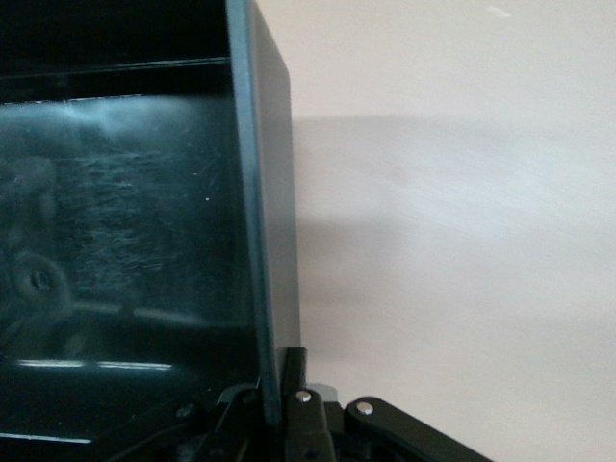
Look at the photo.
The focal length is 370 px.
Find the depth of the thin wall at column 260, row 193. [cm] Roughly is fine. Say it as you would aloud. Eight centimetres.
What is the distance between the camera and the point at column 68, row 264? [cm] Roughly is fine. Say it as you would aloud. Twenty-one centimetres.
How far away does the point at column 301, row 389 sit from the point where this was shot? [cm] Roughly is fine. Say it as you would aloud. Twelve centimetres.
